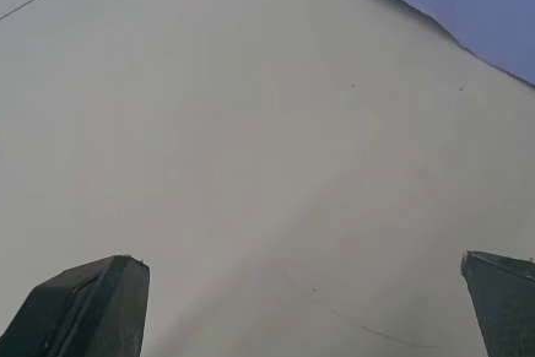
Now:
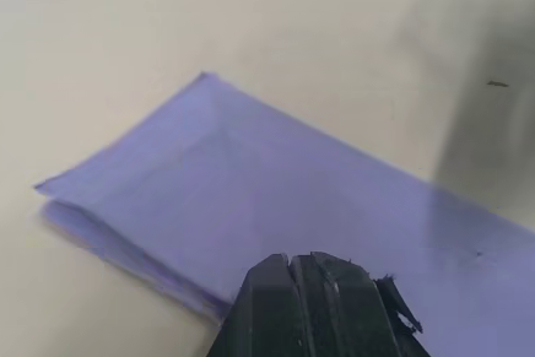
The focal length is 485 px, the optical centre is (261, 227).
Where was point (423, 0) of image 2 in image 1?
out of view
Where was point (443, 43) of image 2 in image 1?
out of view
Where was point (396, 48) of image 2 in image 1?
out of view
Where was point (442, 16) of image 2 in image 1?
out of view
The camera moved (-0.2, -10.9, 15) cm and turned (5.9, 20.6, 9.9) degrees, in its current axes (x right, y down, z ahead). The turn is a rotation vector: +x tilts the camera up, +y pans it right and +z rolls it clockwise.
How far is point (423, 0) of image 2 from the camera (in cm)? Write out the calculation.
Same point in image 1: out of view, so can't triangulate
Depth: about 20.9 cm
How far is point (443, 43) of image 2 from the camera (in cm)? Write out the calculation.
Same point in image 1: out of view, so can't triangulate
Depth: about 19.1 cm
